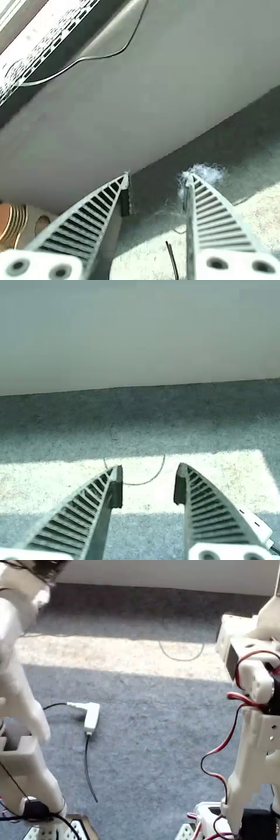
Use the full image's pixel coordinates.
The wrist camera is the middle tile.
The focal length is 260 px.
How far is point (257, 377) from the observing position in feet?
1.524

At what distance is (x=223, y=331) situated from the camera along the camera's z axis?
38.8 cm

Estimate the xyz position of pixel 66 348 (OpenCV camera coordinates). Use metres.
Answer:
(-0.114, -0.111, 0.411)

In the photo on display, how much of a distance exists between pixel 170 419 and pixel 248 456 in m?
0.130

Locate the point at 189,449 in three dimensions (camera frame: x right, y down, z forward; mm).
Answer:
(75, 45, 400)

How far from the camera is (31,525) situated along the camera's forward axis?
1.169 ft

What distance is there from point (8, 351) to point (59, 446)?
0.551 feet

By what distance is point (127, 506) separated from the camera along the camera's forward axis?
0.360m

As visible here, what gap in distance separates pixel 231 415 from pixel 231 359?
9.3cm

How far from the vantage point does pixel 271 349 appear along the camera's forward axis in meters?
0.417

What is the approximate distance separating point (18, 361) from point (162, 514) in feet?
1.075

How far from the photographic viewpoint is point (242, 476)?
370 mm

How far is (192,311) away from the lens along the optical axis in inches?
14.23

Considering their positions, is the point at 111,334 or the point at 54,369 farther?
the point at 54,369

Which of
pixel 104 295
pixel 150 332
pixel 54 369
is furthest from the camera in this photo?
pixel 54 369

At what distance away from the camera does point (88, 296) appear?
34.1cm

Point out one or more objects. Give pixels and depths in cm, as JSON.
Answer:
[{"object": "pale wall", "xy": [136, 332], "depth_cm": 38.8}]

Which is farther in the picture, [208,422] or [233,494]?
[208,422]
